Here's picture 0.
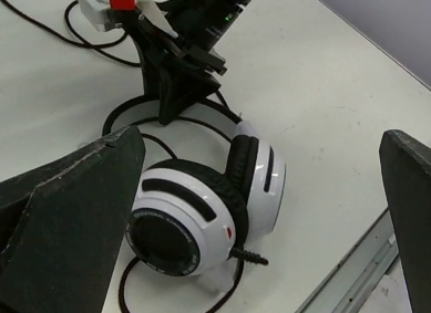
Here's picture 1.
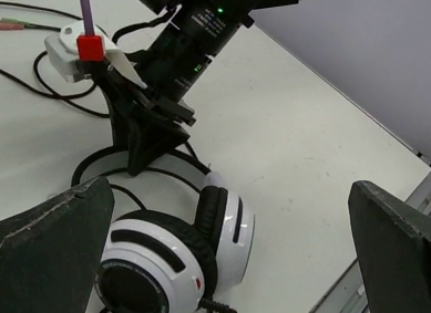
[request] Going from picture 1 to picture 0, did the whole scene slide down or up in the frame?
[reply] up
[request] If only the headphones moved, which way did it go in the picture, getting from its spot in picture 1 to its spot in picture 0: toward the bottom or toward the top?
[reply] toward the top
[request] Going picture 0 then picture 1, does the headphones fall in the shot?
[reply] yes
